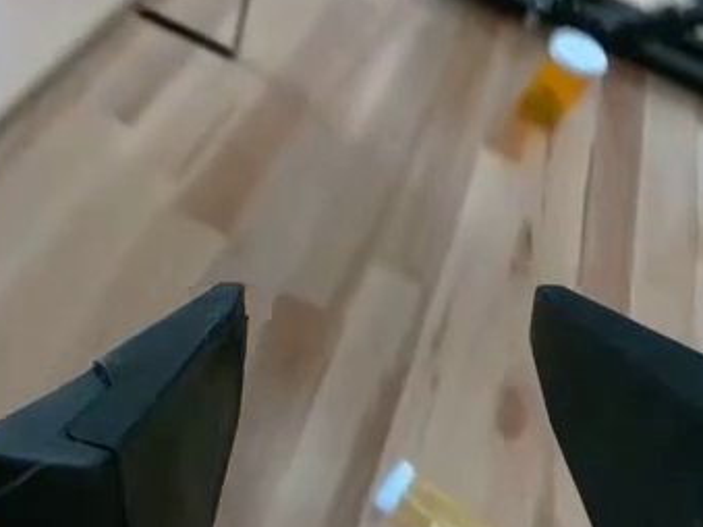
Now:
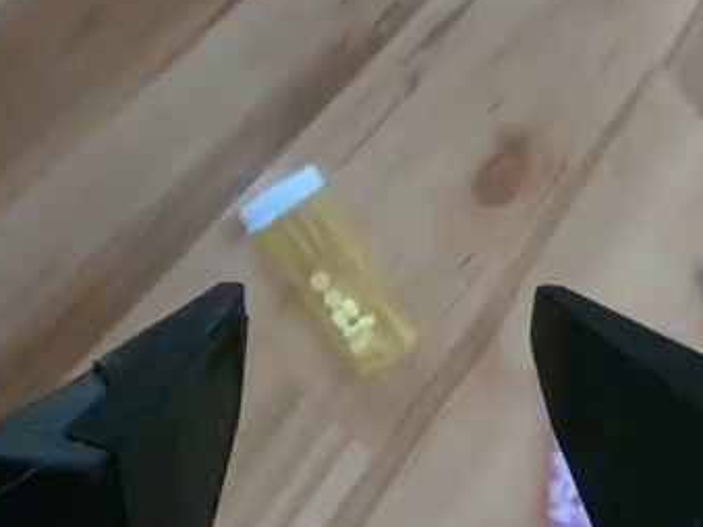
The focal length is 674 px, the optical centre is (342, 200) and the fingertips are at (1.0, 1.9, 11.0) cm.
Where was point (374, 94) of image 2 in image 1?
[416, 398]
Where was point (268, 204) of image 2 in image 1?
[389, 493]
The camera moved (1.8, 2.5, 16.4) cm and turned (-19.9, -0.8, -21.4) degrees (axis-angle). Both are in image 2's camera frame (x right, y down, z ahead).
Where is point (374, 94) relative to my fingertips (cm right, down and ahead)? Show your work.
Same point in image 1: (416, 398)
Lens distortion: small
Corrected for the turn = (416, 398) rotated by (19.9, 0.8, 21.4) degrees = (390, 178)
Parallax in y = 178 - 94 = 84 px
Pixels from centre = 178 - 200 = -22 px
Depth = (focal length × move down - pixels from centre × move ahead) / parallax = (674 × 2.5 - (-22) × 16.4) / 84 = (1685 - (-360.8)) / 84 = 2045.8 / 84 = 24.4 cm
Right of the camera = (x - centre x) × depth / focal length = (374 - 342) × 24.4 / 674 = 1.2 cm
Down from the camera = (y - centre y) × depth / focal length = (94 - 200) × 24.4 / 674 = -3.8 cm
From the fingertips = (right, down, depth) - fingertips = (1.2, -3.8, 24.4) - (1.0, 1.9, 11.0) = (0.2, -5.7, 13.4) cm
Is that point where the fingertips would close? no
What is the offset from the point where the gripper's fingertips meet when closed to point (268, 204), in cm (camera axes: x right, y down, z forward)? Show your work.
Same point in image 1: (389, 493)
Lens distortion: small
Corrected for the turn = (389, 493) rotated by (19.9, 0.8, 21.4) degrees = (334, 246)
Parallax in x = 334 - 268 = 66 px
Pixels from centre = 334 - 342 = -8 px
Depth = (focal length × move right - pixels from centre × move ahead) / parallax = (674 × 1.8 - (-8) × 16.4) / 66 = (1213.2 - (-131.2)) / 66 = 1344.4 / 66 = 20.4 cm
Right of the camera = (x - centre x) × depth / focal length = (268 - 342) × 20.4 / 674 = -2.2 cm
Down from the camera = (y - centre y) × depth / focal length = (204 - 200) × 20.4 / 674 = 0.1 cm
From the fingertips = (right, down, depth) - fingertips = (-2.2, 0.1, 20.4) - (1.0, 1.9, 11.0) = (-3.2, -1.8, 9.4) cm
Is that point where the fingertips would close? no
